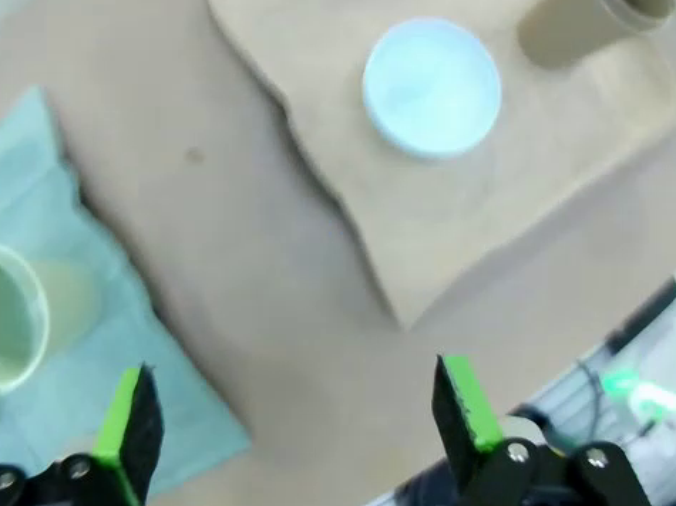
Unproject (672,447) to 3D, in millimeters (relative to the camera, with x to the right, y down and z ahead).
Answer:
(501, 297, 627)

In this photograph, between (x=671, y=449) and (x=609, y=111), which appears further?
(x=671, y=449)

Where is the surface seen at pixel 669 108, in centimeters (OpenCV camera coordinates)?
(36.0, -15.2, 46.5)

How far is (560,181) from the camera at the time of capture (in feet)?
1.505

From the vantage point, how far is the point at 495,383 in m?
0.467

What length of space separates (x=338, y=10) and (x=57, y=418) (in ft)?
1.481

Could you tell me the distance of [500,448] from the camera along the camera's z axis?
0.102 m

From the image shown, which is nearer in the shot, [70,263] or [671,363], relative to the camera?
[70,263]

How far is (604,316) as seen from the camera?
482 millimetres

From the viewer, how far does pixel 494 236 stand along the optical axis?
44.4 centimetres

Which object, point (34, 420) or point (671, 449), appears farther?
point (671, 449)

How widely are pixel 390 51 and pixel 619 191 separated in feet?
0.939

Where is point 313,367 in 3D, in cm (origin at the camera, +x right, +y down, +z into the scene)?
(-2.1, 10.0, 44.4)

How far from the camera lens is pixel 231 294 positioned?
0.433m

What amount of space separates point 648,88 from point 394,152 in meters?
0.303

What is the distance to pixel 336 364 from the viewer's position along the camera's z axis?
1.464 ft

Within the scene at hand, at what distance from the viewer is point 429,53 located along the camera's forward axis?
1.299 feet

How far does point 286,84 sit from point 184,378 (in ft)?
0.863

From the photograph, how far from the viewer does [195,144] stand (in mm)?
426

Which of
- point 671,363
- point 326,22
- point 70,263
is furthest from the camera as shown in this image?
point 671,363

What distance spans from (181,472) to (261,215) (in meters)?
0.244

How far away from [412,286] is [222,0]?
30.6 centimetres

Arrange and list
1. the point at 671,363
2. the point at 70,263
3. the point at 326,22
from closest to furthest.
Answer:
the point at 70,263 < the point at 326,22 < the point at 671,363
